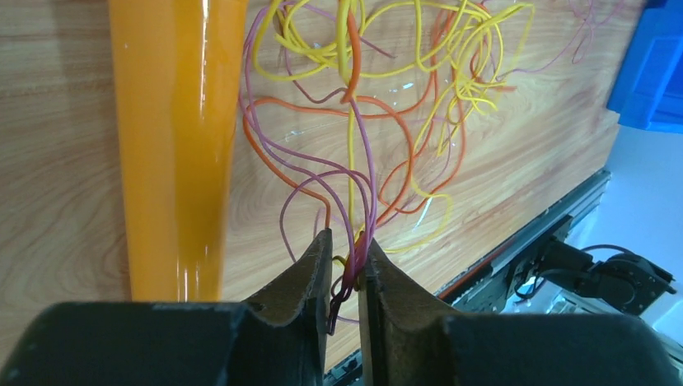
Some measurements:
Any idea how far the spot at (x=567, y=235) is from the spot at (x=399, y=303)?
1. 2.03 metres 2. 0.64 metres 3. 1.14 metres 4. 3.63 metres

2.

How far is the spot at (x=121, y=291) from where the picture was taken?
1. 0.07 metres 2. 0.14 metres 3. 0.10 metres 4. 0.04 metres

2.

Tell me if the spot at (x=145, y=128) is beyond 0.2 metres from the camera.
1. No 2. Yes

1.

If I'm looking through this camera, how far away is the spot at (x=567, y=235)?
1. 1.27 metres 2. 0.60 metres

2.

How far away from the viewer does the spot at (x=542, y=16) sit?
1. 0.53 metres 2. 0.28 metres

2.

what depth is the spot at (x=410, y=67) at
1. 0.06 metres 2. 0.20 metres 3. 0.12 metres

2.

